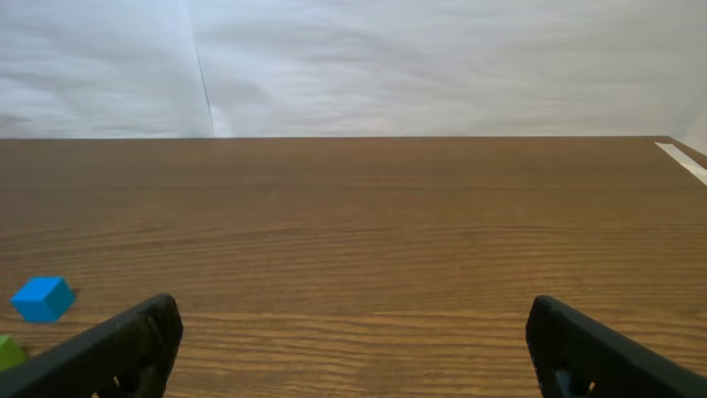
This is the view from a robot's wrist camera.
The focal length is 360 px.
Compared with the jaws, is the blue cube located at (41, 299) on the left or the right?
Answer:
left
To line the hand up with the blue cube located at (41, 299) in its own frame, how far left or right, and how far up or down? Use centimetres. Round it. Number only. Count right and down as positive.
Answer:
(-26, 13)
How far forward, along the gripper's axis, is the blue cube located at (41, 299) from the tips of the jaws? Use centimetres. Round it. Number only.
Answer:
14
